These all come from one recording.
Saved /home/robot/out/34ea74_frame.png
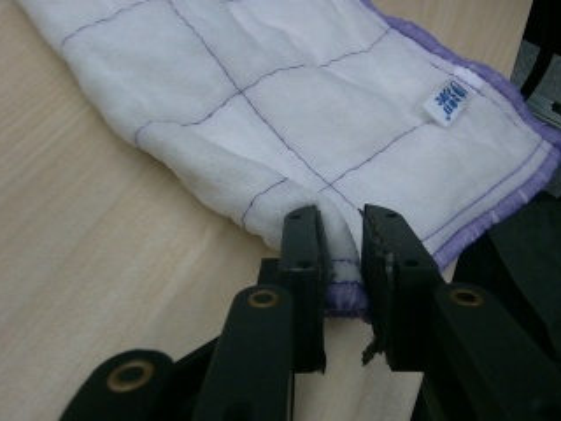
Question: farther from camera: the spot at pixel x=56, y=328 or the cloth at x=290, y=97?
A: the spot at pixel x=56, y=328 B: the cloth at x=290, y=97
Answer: B

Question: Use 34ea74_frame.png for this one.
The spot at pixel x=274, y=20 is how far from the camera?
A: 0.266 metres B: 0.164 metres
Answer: B

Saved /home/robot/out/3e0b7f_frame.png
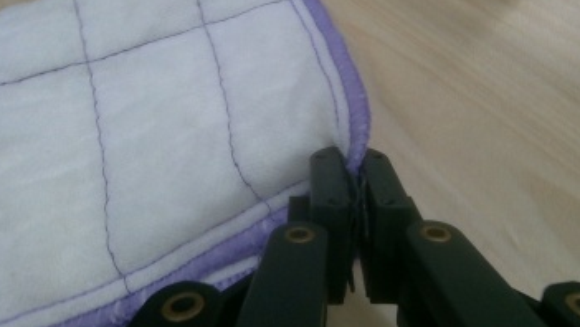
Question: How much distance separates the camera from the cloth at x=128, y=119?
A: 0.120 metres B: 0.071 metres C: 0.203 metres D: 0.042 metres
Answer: A

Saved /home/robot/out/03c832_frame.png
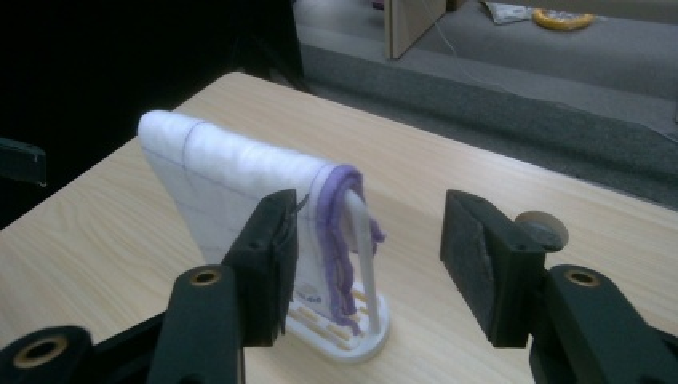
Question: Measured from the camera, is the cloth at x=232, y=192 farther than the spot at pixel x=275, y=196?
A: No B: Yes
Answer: B

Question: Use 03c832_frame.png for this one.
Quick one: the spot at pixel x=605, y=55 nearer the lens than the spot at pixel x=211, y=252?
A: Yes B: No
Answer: B

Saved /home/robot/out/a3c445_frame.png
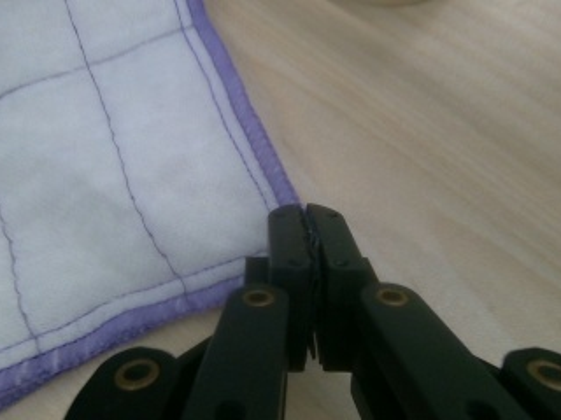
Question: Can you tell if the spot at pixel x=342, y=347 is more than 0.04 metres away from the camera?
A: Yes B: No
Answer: A

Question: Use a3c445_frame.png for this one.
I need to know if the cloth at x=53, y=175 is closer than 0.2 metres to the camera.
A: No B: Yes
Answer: B

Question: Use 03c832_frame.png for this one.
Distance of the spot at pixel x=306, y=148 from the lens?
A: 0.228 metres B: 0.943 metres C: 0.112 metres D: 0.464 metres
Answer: D

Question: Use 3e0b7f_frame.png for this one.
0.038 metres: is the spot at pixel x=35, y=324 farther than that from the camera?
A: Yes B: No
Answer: A

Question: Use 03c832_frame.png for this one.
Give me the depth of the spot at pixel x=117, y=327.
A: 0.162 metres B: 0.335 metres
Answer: B

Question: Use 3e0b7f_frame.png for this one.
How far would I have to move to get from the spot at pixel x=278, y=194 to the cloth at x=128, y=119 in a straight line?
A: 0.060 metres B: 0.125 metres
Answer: A

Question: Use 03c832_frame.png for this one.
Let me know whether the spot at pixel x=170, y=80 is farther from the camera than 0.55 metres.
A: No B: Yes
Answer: B

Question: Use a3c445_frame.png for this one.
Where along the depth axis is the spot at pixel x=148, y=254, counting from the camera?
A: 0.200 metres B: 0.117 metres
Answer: B

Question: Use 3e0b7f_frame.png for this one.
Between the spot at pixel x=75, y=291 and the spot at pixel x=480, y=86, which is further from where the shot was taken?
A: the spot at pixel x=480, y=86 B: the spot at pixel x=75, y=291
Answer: A

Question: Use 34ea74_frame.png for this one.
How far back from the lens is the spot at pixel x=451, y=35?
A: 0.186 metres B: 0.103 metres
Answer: A

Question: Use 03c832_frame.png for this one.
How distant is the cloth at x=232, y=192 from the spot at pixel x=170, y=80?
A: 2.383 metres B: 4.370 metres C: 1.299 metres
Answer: C

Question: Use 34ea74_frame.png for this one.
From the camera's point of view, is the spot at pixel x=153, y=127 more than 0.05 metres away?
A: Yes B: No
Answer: A

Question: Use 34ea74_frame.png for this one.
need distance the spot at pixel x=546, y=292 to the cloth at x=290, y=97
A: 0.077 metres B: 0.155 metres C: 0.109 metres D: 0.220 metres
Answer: D

